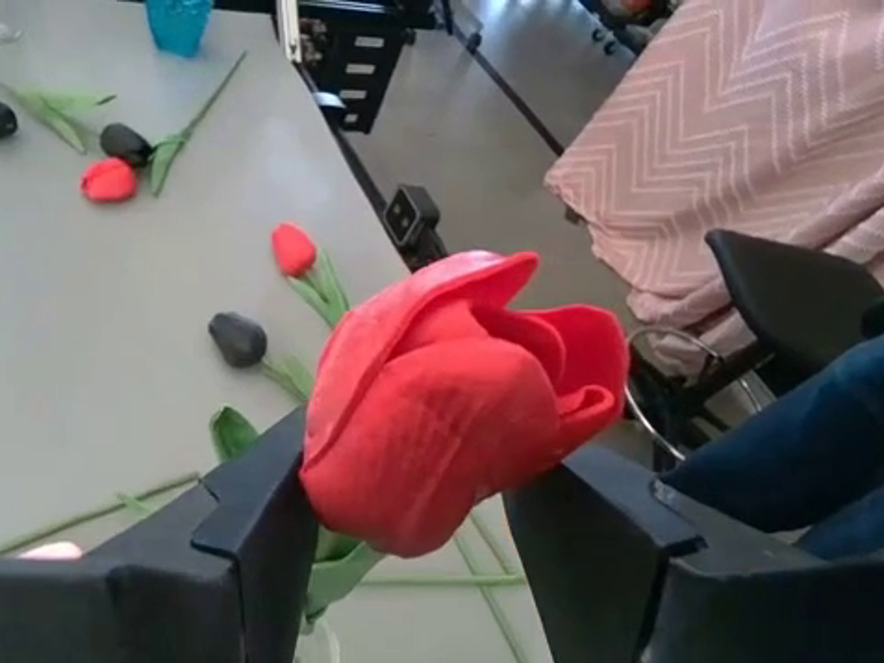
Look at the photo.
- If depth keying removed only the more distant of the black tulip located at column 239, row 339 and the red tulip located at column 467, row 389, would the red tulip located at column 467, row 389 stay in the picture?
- yes
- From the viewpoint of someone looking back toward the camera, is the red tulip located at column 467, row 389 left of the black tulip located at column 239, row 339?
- yes
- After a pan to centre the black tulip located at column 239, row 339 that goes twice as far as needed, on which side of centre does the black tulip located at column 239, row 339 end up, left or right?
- right
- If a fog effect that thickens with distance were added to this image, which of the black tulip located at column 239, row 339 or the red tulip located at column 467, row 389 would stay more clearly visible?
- the red tulip
